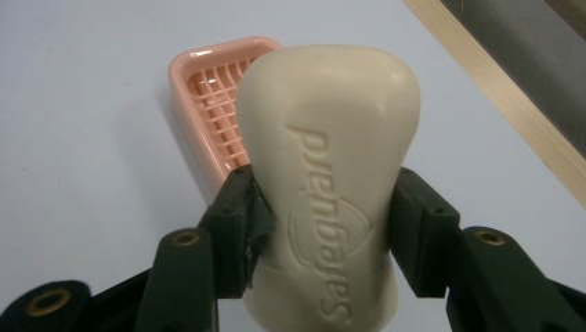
### For this image, is pixel (177, 82) less than 39 cm away from the camera?
yes

### I need to know: is pixel (253, 32) over 60 cm from the camera?
no

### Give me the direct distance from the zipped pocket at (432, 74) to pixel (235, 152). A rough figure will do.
No zipped pocket in view, so I can't say.

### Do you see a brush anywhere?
no

